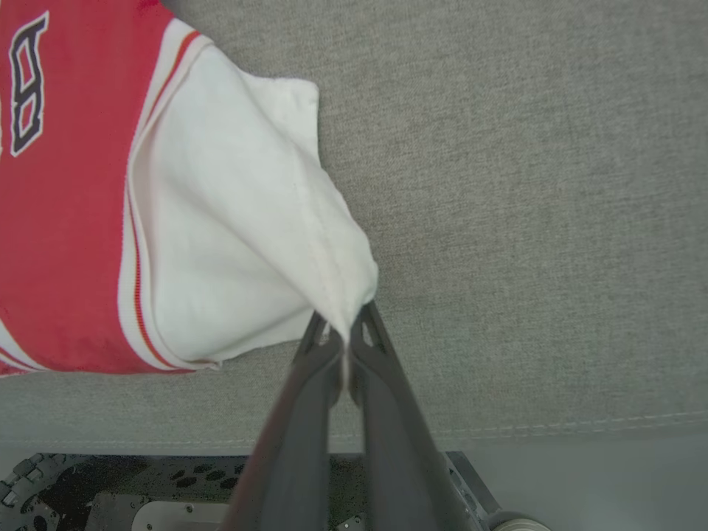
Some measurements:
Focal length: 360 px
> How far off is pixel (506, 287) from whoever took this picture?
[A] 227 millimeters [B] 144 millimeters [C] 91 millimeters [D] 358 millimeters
B
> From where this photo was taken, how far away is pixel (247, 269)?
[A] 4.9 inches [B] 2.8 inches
A
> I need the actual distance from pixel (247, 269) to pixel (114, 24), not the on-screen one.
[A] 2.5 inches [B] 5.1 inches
B
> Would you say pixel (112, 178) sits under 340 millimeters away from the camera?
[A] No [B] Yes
B
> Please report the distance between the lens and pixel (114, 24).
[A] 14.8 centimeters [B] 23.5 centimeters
A
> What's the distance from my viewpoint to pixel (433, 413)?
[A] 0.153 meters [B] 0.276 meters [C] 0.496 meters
A
